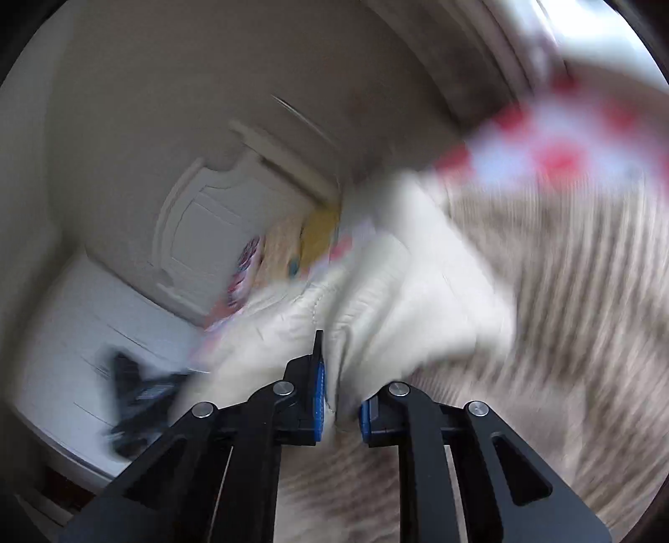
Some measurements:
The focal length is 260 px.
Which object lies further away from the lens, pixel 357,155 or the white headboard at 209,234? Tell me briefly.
the white headboard at 209,234
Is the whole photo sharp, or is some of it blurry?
Much of the scene is blurred, while the gripper in the foreground looks fairly sharp.
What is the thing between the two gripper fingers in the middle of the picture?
It is a piece of soft, white, padded-looking fabric.
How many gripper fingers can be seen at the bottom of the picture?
Two.
